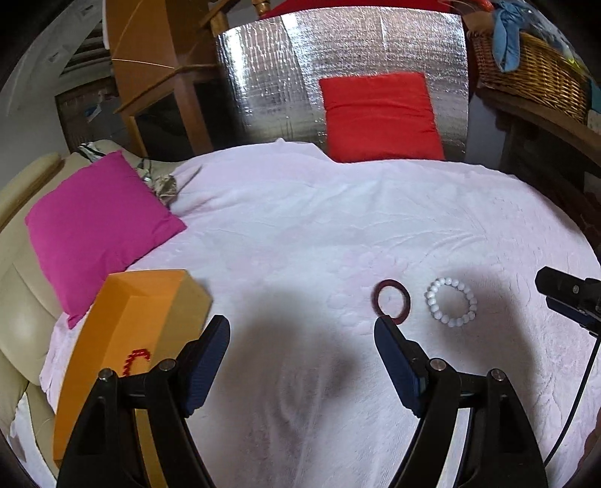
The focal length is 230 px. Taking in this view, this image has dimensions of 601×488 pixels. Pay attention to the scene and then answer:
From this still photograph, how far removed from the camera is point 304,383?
0.20 metres

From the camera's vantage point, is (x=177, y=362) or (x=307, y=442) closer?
(x=177, y=362)

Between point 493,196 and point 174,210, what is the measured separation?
80.3 centimetres

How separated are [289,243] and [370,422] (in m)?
0.27

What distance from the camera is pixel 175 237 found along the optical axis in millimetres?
471

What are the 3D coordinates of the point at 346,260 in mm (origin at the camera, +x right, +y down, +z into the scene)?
(61, 4, 299)

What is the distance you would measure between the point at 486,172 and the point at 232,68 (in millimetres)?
1006

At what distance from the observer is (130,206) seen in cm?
42.5

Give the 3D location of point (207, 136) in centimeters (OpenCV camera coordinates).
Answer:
(-36.7, -47.9, 77.0)

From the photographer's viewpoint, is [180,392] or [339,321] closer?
[180,392]

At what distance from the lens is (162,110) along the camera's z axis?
664mm

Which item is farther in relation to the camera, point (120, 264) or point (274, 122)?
point (274, 122)

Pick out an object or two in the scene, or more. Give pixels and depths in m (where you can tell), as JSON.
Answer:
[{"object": "silver foil panel", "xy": [271, 75], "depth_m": 0.712}, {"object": "red cushion", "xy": [379, 116], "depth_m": 0.627}, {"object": "orange box", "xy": [124, 330], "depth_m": 0.275}, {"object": "white bead bracelet", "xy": [451, 302]}, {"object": "dark red ring bangle", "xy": [391, 301]}, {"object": "magenta cushion", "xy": [98, 225]}]

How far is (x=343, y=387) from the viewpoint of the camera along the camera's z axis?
0.19 metres

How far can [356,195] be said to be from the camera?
43.1 centimetres

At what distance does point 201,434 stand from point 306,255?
10.31 inches

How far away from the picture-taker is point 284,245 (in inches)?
13.89

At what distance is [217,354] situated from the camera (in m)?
0.09
